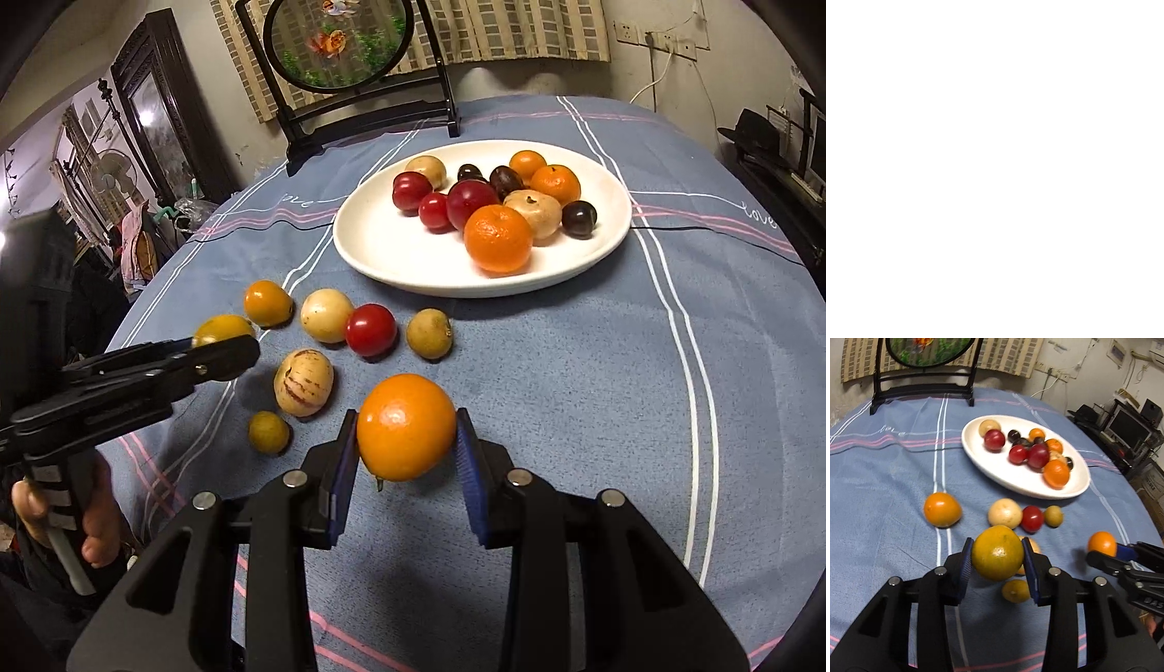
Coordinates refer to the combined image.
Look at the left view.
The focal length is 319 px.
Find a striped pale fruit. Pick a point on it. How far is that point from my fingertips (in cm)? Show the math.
Where the fingertips would meet: pixel (411, 426), depth ≈ 12.9 cm
Striped pale fruit: pixel (303, 382), depth ≈ 16.7 cm
Ahead = object depth - fingertip depth = 16.7 - 12.9 = 3.8 cm
Right of the fingertips ≈ -5.9 cm
Down from the fingertips ≈ -1.3 cm
Straight-line distance = √(ahead² + right² + down²) = √(3.8² + (-5.9)² + (-1.3)²) = 7.1 cm
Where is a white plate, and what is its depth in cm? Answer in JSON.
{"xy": [381, 248], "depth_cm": 26.2}
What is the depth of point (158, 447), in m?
0.189
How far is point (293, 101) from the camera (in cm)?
98.6
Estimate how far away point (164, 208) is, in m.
1.370
